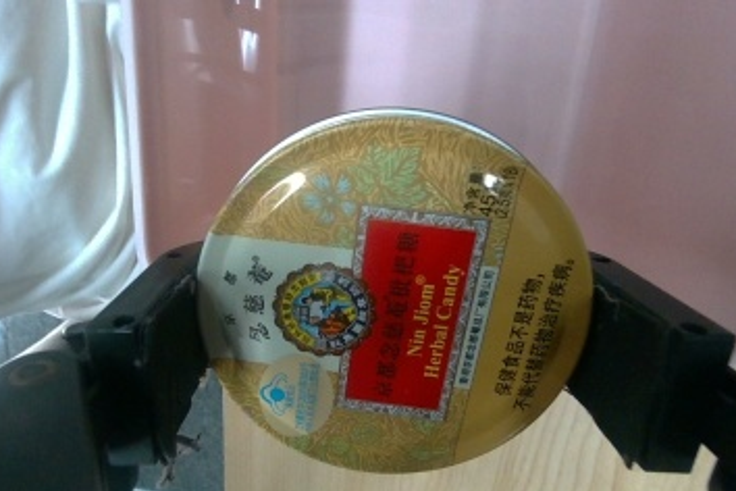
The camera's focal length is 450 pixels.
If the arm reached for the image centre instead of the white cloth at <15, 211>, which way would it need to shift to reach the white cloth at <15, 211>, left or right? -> Left.
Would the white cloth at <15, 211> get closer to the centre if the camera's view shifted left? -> Yes.
